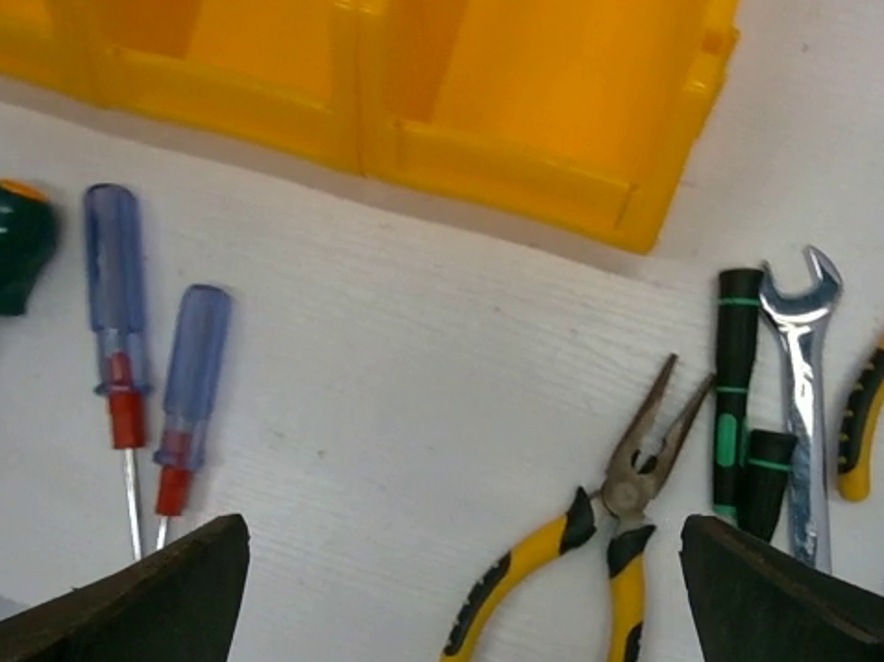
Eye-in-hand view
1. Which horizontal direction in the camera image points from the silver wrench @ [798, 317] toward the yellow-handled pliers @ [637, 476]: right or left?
left
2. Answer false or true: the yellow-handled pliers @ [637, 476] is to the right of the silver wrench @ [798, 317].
false
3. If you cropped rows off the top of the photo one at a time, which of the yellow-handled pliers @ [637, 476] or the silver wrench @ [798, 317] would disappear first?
the silver wrench
